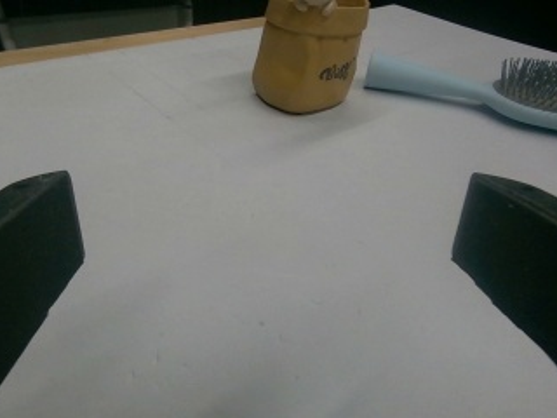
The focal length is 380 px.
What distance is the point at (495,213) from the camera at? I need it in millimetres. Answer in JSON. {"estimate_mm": 85}
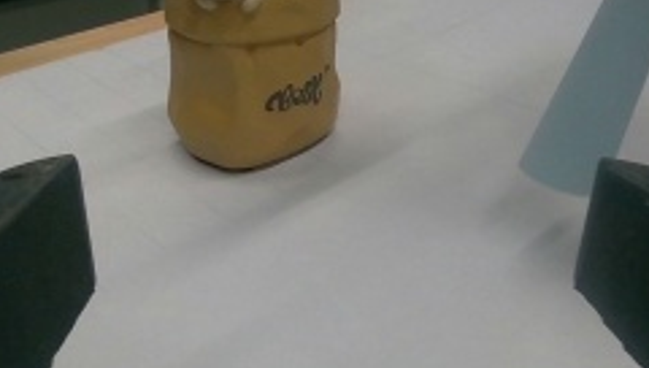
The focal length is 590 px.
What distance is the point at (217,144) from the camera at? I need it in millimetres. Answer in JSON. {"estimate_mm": 263}
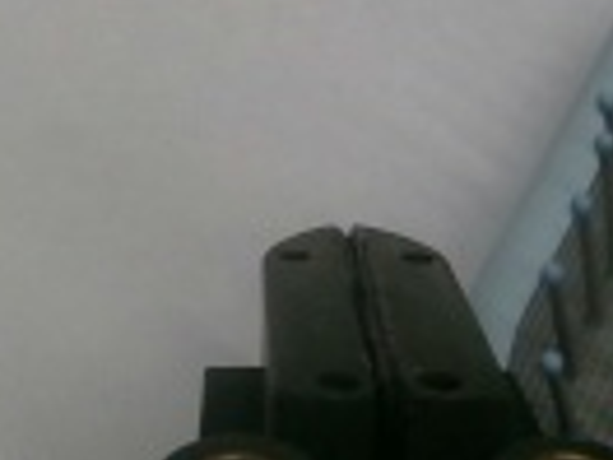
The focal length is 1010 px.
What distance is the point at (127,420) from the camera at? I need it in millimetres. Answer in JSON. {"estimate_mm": 112}
